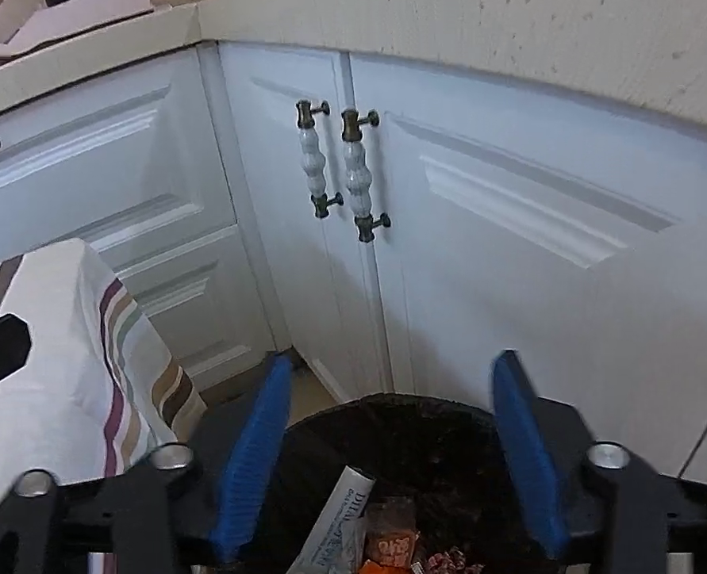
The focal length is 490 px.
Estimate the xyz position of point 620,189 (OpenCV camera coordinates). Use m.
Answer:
(0.129, -0.046, 0.209)

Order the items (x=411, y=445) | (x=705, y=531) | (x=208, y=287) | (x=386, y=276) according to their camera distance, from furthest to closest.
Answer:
1. (x=208, y=287)
2. (x=386, y=276)
3. (x=411, y=445)
4. (x=705, y=531)

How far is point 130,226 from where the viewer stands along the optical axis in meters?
0.743

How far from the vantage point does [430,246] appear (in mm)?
388

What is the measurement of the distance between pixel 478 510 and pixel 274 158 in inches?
19.42

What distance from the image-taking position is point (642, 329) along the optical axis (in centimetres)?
23.1

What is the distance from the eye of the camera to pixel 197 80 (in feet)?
2.250

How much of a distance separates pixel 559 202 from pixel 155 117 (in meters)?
0.640

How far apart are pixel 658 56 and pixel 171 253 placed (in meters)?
0.795

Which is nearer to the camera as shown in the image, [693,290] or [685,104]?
[685,104]

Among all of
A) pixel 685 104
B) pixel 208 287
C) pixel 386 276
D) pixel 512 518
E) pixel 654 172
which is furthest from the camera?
pixel 208 287

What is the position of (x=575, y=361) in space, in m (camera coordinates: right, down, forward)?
(0.141, 0.050, 0.289)

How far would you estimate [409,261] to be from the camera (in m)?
0.431

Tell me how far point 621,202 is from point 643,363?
9.5cm

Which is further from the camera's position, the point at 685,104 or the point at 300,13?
the point at 300,13

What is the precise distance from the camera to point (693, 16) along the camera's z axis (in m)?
0.112

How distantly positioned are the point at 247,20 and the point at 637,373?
19.24 inches

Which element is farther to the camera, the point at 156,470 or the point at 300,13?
the point at 300,13

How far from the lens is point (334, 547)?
0.404 metres

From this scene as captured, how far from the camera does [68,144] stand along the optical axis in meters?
0.627

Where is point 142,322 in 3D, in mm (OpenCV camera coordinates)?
(-233, 42, 506)

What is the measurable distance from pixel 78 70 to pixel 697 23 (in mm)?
717

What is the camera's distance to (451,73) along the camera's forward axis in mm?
274
